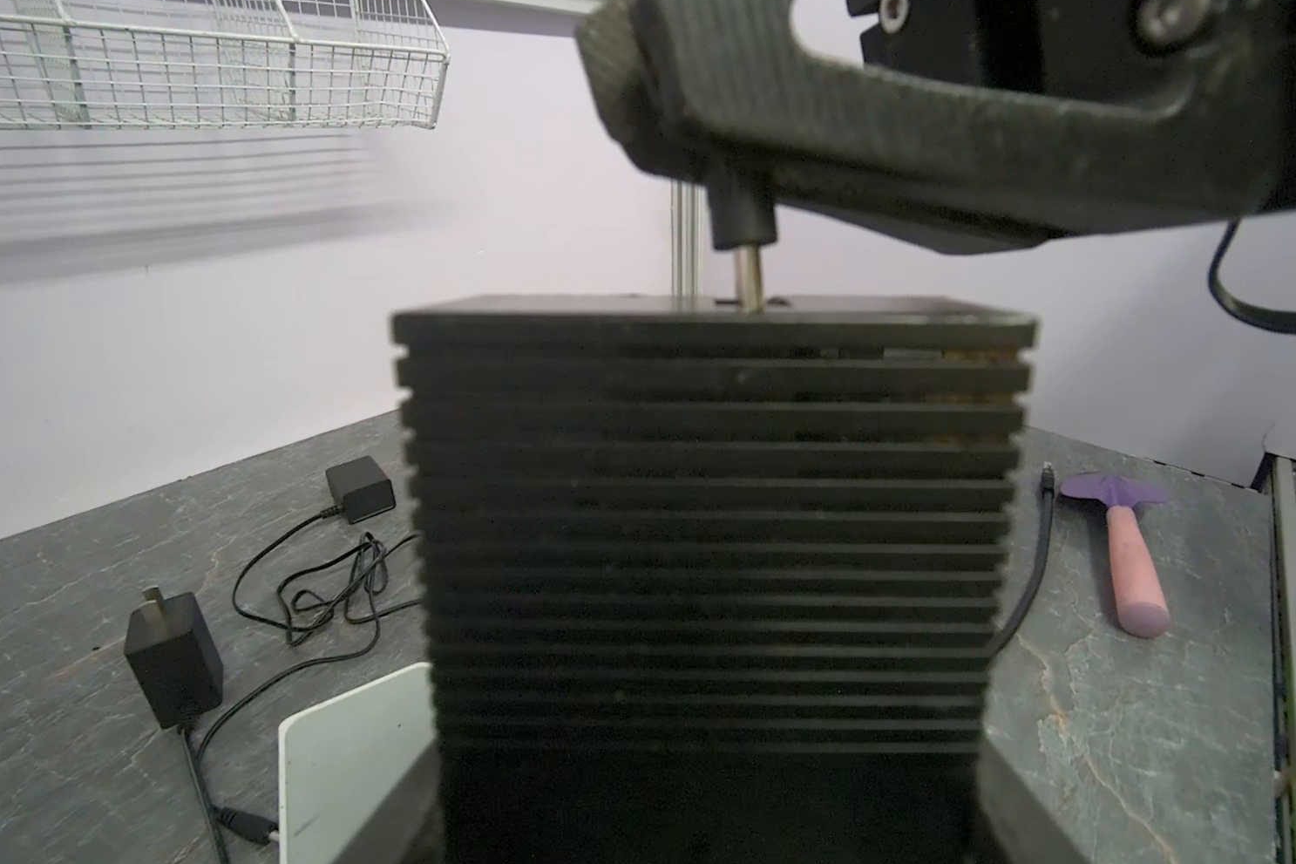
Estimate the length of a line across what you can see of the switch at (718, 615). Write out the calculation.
True size ≈ 6.4 cm
Opposite edges: (425, 615), (997, 615)
Size in pixels = 997 - 425 = 572 px
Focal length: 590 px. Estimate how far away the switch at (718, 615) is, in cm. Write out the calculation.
Depth = focal length × true size / size in pixels = 590 × 6.4 / 572 = 6.6 cm
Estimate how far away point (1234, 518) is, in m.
0.463
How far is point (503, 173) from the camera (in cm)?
69.0
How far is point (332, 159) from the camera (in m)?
0.559
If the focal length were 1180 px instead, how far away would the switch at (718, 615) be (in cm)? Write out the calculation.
Depth = focal length × true size / size in pixels = 1180 × 6.4 / 572 = 13.2 cm
